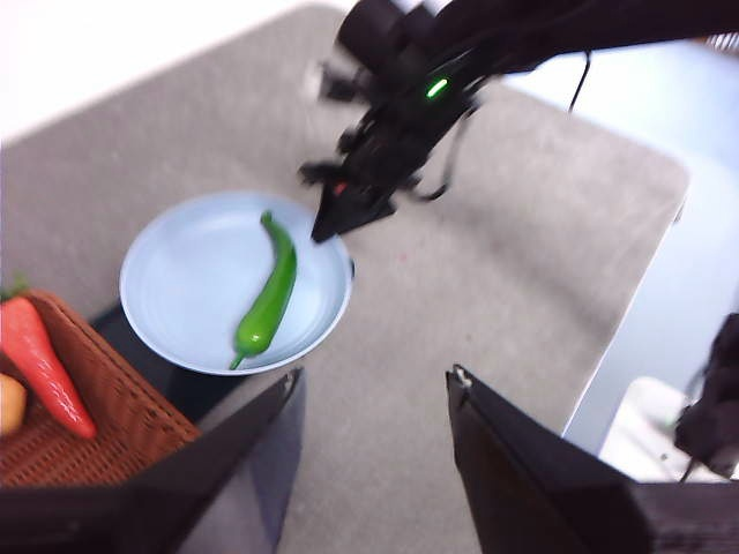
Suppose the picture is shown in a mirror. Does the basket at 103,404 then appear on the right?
yes
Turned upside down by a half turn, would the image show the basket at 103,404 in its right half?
yes
